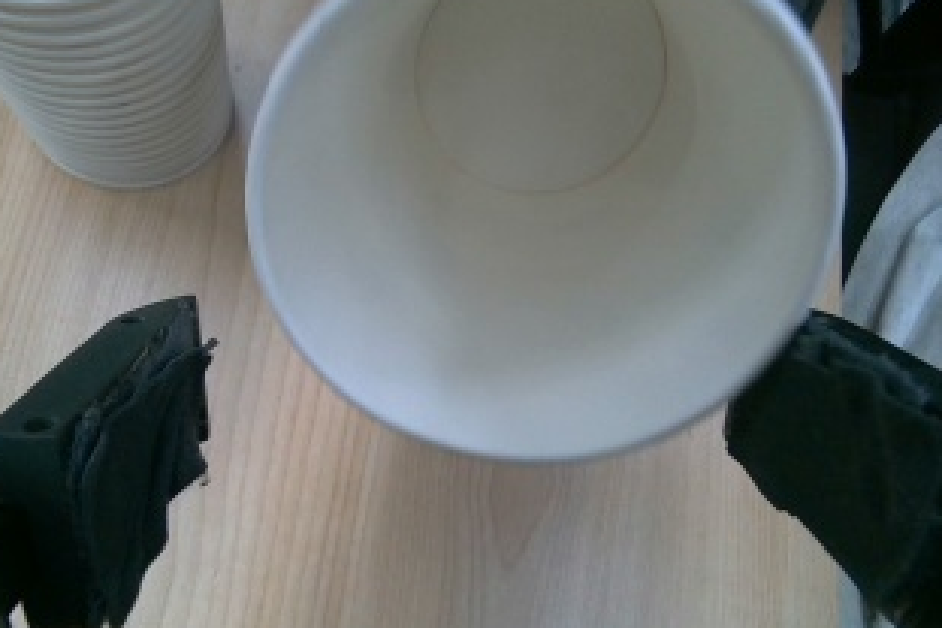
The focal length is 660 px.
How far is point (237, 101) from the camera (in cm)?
24.7
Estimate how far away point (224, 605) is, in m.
0.205
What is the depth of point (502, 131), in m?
0.136
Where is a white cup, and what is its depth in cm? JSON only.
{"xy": [544, 176], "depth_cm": 14.0}
